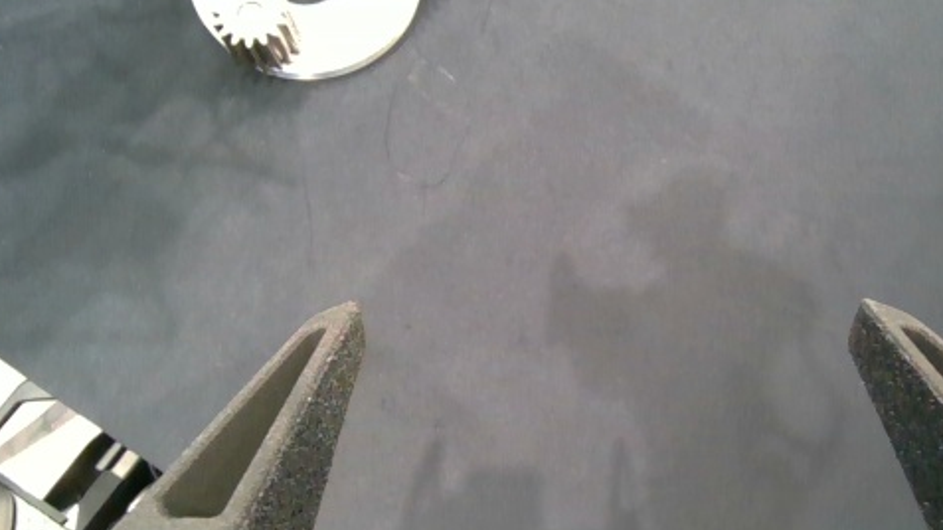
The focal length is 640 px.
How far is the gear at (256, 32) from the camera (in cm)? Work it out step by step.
Real size ~ 4.6 cm
Opposite edges: (216, 32), (297, 32)
Apparent size = 297 - 216 = 81 px
Distance from the camera = focal length * real size / apparent size = 640 * 4.6 / 81 = 36.3 cm
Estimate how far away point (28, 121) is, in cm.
36.8
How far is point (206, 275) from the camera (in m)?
0.362
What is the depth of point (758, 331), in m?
0.379
